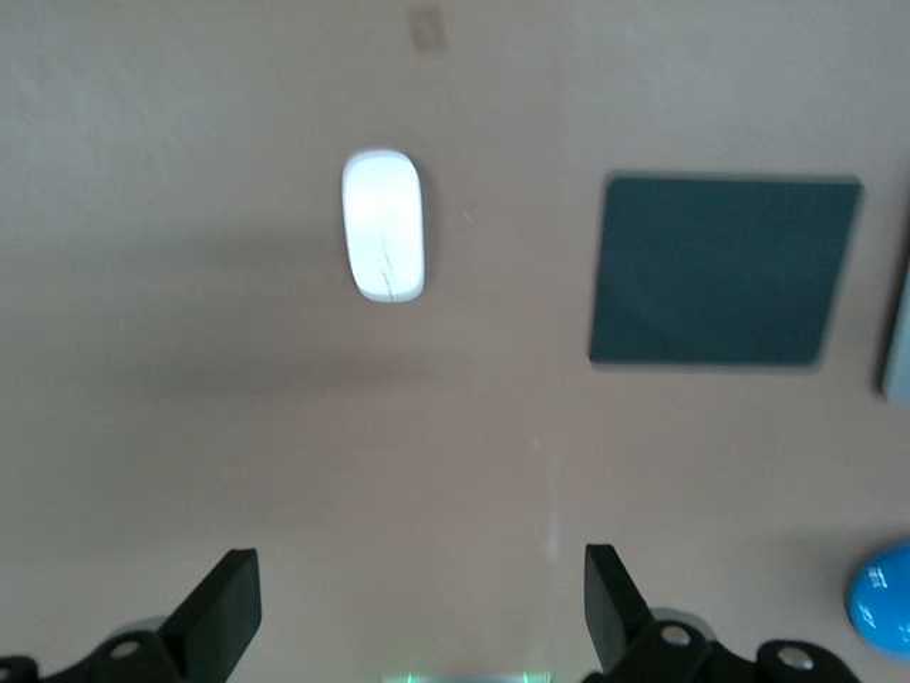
measured fingertip distance to the white mouse at (380, 184): 32.2 centimetres
